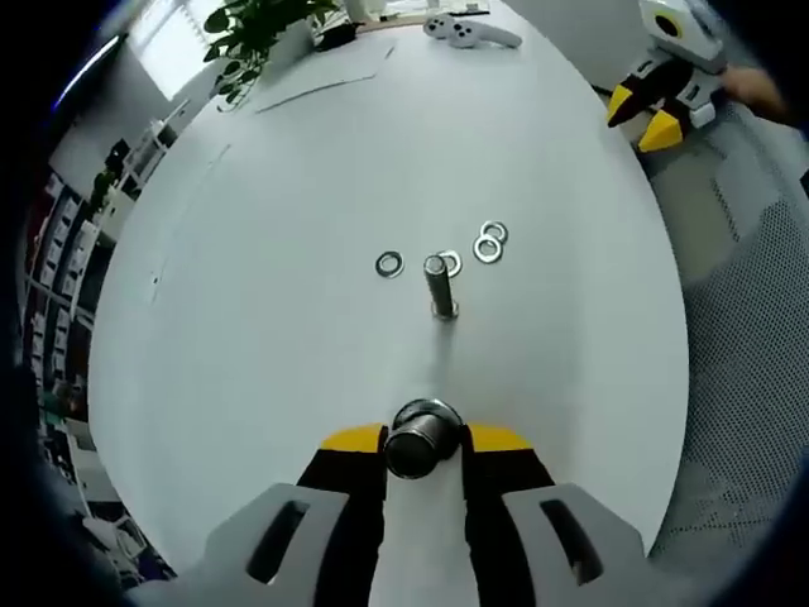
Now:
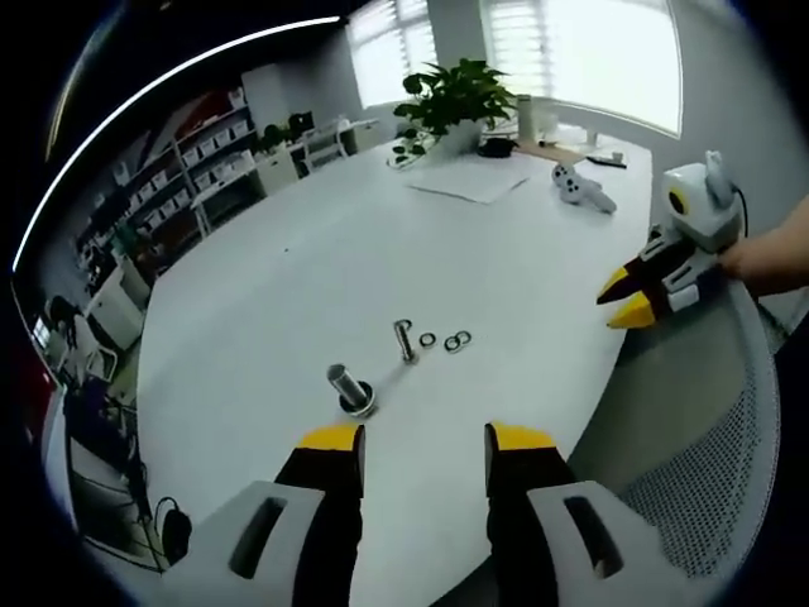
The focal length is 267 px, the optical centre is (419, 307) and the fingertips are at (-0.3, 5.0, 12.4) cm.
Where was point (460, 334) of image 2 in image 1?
[489, 232]
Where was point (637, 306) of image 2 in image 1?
[667, 125]
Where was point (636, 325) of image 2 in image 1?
[665, 145]
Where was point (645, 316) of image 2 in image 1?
[674, 135]
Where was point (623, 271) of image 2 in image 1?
[625, 90]
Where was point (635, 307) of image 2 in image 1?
[665, 127]
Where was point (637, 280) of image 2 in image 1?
[638, 95]
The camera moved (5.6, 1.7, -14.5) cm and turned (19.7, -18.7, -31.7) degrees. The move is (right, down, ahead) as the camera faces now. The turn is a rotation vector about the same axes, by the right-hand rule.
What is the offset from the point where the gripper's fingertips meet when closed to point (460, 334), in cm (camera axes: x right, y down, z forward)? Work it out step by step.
In image 1: (489, 232)
Lens distortion: small
Corrected for the turn = (489, 232) rotated by (-19.7, 18.7, 31.7) degrees = (599, 399)
Shift in x = 599 - 460 = 139 px
Pixels from centre = 599 - 419 = 180 px
Depth = (focal length * move right - pixels from centre * move ahead) / shift = (267 * 5.6 - 180 * (-14.5)) / 139 = (1495.2 - (-2610)) / 139 = 4105.2 / 139 = 29.5 cm
Right of the camera = (x - centre x) * depth / focal length = (460 - 419) * 29.5 / 267 = 4.5 cm
Down from the camera = (y - centre y) * depth / focal length = (334 - 307) * 29.5 / 267 = 3.0 cm
From the fingertips = (right, down, depth) - fingertips = (4.5, 3.0, 29.5) - (-0.3, 5.0, 12.4) = (4.8, -2.0, 17.1) cm
Would the fingertips close on that exact spot? no
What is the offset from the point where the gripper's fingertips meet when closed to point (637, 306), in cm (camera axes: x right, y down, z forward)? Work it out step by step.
In image 1: (667, 125)
Lens distortion: too large to triangulate
Estimated depth ~ 19.1 cm
Right of the camera ~ 20.8 cm
Down from the camera ~ -0.1 cm
From the fingertips = (right, down, depth) - fingertips = (20.8, -0.1, 19.1) - (-0.3, 5.0, 12.4) = (21.1, -5.1, 6.7) cm
Would the fingertips close on that exact spot? no
